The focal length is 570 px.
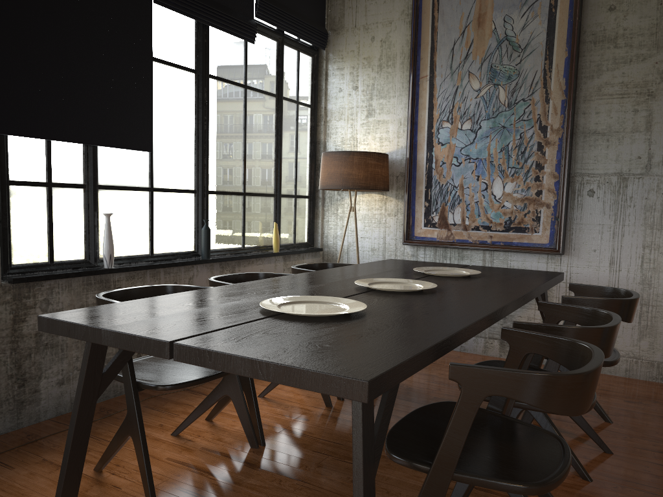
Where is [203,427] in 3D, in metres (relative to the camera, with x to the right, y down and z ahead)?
(-0.86, 1.08, 3.86)

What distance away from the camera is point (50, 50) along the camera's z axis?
12.3 feet

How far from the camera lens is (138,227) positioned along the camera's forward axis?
4.59m

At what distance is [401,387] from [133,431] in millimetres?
2519

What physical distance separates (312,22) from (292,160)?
1.53 metres

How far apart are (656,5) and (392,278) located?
3.52 metres

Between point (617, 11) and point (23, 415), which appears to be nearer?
point (23, 415)

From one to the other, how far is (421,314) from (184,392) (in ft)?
8.24

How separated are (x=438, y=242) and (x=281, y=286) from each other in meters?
2.83

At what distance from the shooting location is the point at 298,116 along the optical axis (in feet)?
21.0

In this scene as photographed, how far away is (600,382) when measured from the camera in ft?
16.8

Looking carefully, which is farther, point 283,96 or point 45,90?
point 283,96

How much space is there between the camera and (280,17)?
227 inches

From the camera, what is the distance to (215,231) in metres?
5.39

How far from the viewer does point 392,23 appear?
244 inches

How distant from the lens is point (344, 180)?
579 centimetres

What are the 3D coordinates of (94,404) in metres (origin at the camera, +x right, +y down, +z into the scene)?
(-1.10, 0.64, 2.67)

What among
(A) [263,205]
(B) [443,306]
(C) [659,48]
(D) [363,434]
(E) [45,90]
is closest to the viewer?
(D) [363,434]

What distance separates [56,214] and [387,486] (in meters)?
2.83

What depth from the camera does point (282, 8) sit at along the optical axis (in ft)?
19.0

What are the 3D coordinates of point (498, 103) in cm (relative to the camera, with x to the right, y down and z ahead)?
(164, -161, 565)

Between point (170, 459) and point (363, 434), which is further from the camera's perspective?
point (170, 459)

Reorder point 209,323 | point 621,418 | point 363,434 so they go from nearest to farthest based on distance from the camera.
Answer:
point 363,434 < point 209,323 < point 621,418
